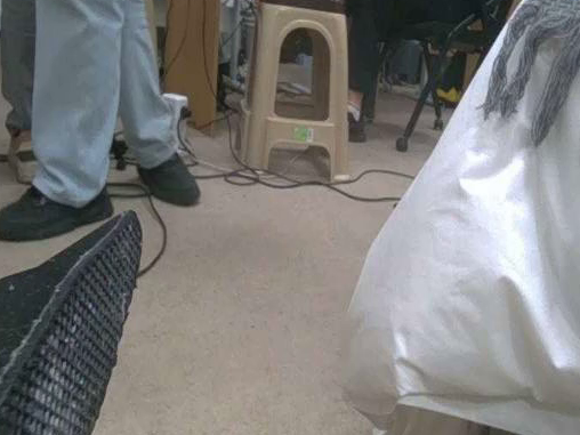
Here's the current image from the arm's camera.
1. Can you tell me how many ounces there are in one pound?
16 ounces
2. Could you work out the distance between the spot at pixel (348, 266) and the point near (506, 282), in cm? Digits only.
76.0
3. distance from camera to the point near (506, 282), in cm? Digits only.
47.8
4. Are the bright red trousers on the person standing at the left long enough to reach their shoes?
The trousers do reach the shoes, but they are light blue, not bright red.
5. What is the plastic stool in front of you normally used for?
It is normally used for sitting on.
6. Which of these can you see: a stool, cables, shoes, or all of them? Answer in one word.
All
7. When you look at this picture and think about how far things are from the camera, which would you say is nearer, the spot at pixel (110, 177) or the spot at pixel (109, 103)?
spot at pixel (109, 103)
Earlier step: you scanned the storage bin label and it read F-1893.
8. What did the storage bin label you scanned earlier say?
F-1893
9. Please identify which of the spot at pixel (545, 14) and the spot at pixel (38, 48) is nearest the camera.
spot at pixel (545, 14)
